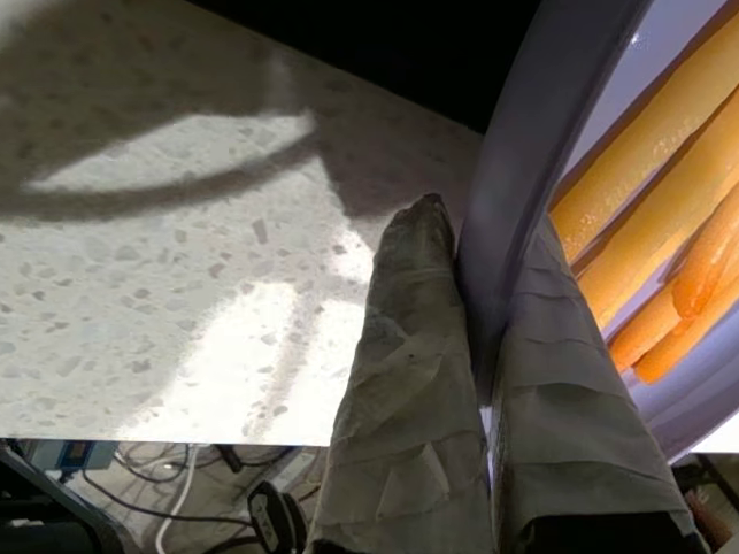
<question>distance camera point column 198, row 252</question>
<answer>about 15.4 centimeters</answer>
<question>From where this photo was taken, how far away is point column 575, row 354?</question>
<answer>about 9.4 centimeters</answer>
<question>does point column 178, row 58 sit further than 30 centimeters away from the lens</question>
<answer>no</answer>
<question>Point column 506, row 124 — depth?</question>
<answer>about 10.3 centimeters</answer>
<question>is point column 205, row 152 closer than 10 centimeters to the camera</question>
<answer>no</answer>
